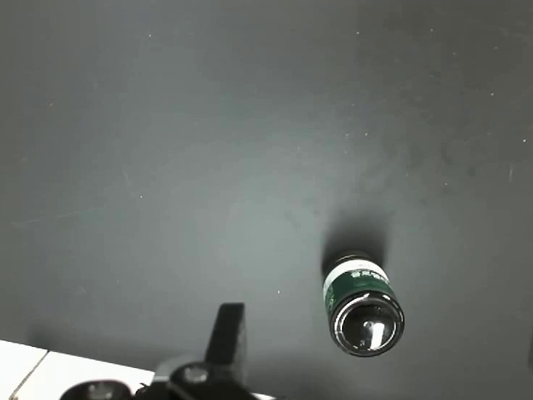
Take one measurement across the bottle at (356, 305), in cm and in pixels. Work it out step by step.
True size ≈ 5.7 cm
Edges: (329, 318), (392, 290)
Apparent size = √((392 - 329)² + (318 - 290)²) = 69 px
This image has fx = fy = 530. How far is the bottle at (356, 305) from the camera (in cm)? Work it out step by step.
Depth = focal length × true size / apparent size = 530 × 5.7 / 69 = 43.8 cm
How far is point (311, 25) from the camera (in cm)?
46.6
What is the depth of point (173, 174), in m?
0.51
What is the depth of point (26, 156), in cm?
49.9
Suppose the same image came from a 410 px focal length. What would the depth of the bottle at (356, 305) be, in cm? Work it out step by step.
Depth = focal length × true size / apparent size = 410 × 5.7 / 69 = 33.9 cm
